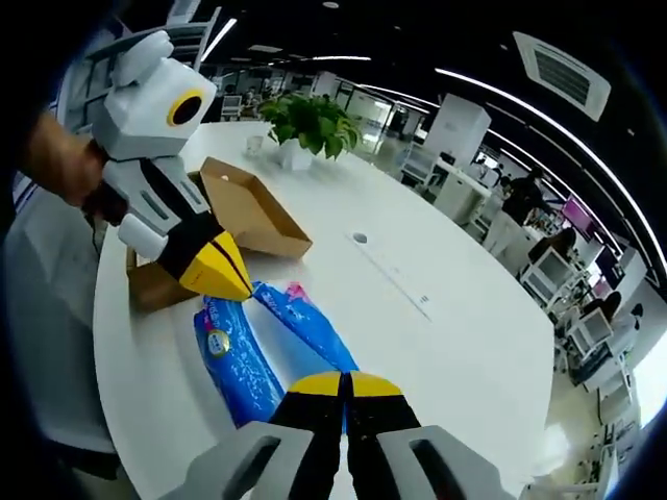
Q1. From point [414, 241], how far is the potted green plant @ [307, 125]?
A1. 50.3 cm.

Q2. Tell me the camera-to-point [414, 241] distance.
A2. 62.0 cm.

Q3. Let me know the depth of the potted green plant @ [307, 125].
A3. 60.6 cm.

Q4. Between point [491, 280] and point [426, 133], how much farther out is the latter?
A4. 397.3 cm.

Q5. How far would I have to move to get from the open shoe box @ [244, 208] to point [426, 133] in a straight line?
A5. 581.9 cm.

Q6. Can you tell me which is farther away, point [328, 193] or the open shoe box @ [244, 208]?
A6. Point [328, 193].

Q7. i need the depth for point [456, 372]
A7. 32.7 cm.

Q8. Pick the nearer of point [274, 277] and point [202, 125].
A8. Point [274, 277].

